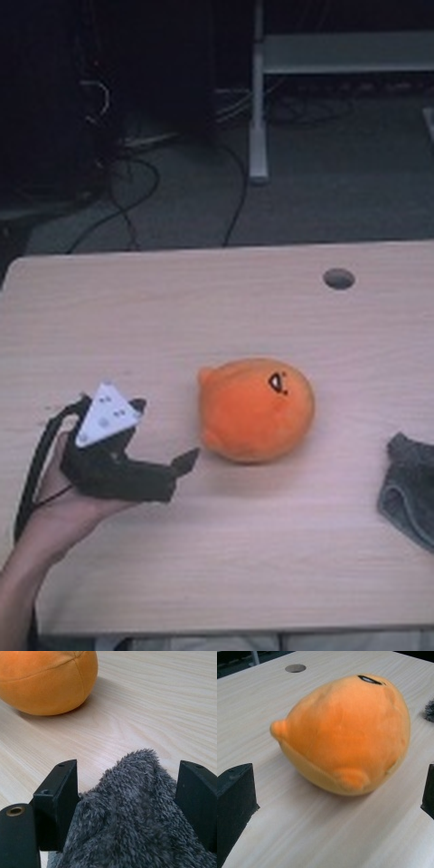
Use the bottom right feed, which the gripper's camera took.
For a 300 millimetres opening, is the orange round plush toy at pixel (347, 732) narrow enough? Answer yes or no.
yes

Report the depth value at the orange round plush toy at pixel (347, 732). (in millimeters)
About 161 millimetres from the camera.

